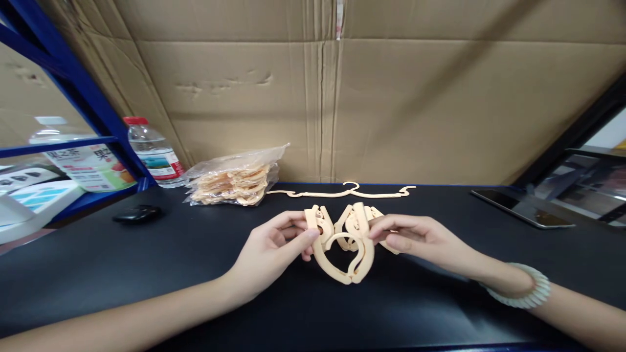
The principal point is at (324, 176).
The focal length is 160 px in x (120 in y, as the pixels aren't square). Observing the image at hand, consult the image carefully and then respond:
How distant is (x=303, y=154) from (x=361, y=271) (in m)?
0.366

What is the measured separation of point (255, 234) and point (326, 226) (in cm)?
8.7

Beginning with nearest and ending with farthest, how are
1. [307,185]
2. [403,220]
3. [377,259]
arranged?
[403,220], [377,259], [307,185]

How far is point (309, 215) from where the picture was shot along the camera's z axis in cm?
20.0

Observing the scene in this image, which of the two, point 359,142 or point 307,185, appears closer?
point 359,142

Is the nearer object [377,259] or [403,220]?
[403,220]

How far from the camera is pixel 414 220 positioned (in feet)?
0.627

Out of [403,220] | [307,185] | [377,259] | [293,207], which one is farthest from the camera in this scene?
[307,185]

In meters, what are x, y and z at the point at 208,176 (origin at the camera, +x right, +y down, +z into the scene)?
(-0.241, 0.001, 0.323)

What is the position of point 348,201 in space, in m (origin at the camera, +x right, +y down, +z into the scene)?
(0.065, 0.091, 0.419)

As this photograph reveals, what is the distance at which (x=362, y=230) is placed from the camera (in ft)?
0.657

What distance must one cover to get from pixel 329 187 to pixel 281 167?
0.170 meters

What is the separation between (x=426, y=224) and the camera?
0.186m

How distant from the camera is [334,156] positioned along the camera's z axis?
43.8 cm

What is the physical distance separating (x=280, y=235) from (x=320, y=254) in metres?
0.061

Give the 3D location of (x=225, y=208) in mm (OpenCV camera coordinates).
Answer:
(-230, 101, 360)

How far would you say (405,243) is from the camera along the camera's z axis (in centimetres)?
16.7

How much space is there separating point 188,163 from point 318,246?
19.60 inches

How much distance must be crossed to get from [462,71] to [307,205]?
1.709 feet

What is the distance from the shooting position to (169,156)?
0.384m

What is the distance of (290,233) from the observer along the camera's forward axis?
215 millimetres

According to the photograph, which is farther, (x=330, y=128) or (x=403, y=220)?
(x=330, y=128)

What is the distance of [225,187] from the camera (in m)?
0.367
